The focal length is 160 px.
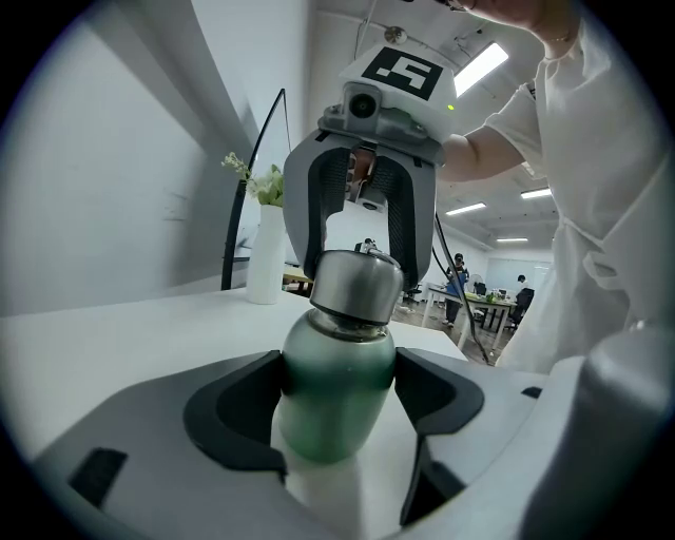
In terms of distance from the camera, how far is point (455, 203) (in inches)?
168.67

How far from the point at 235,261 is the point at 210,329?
0.521 metres

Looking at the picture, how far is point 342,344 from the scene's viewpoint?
0.084 m

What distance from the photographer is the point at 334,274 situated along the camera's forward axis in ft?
0.284

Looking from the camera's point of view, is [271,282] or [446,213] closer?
[271,282]

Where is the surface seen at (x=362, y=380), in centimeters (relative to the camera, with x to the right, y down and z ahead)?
(1.4, 6.5, 8.2)

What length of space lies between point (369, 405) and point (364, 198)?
0.627ft

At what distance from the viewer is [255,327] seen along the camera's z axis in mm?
249

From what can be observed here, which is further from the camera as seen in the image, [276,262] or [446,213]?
[446,213]

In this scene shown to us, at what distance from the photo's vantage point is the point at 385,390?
0.091 metres

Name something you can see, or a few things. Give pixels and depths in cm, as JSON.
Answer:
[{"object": "small green bottle", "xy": [335, 385], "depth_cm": 8.0}]

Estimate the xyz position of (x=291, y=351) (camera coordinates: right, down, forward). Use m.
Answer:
(-0.029, 0.051, 0.090)

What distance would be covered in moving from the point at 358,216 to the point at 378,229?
2.568ft

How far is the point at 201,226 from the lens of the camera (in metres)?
0.712

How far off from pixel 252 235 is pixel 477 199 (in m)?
5.942

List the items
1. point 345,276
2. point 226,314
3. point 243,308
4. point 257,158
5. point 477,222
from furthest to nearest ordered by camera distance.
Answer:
point 477,222, point 257,158, point 243,308, point 226,314, point 345,276

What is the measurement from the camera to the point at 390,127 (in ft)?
0.291

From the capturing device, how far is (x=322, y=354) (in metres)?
0.083
